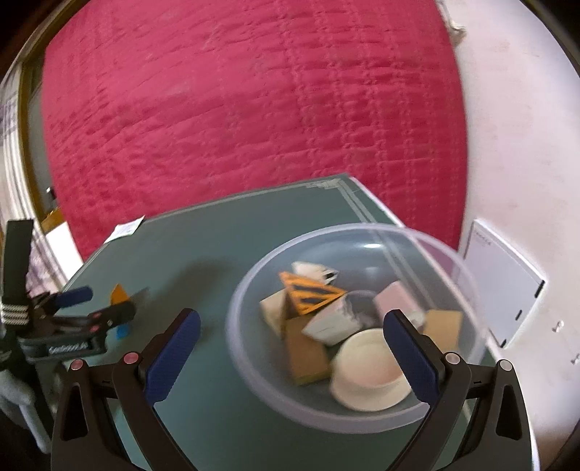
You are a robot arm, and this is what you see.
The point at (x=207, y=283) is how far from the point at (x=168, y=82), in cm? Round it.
roughly 61 centimeters

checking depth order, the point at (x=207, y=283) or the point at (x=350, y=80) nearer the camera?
the point at (x=207, y=283)

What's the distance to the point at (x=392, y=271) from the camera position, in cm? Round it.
roughly 23 centimeters

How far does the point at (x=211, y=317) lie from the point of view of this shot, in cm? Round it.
roughly 23 centimeters

